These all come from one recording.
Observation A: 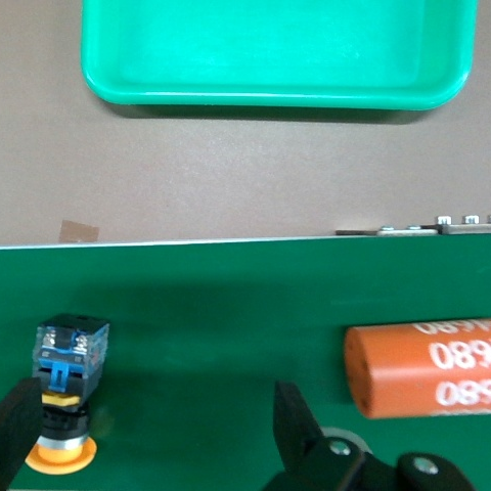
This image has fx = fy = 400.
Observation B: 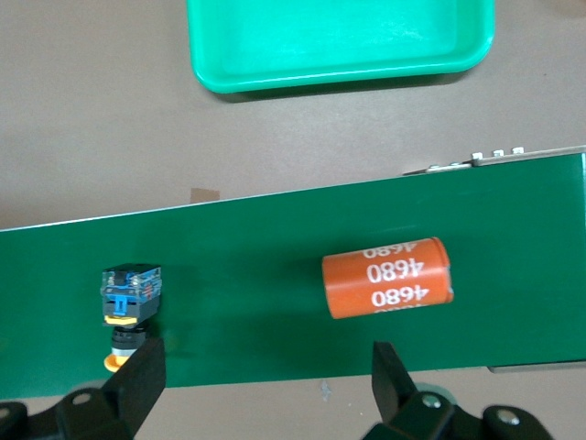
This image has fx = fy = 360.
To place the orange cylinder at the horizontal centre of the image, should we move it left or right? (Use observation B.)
Left
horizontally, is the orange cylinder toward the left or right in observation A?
Right
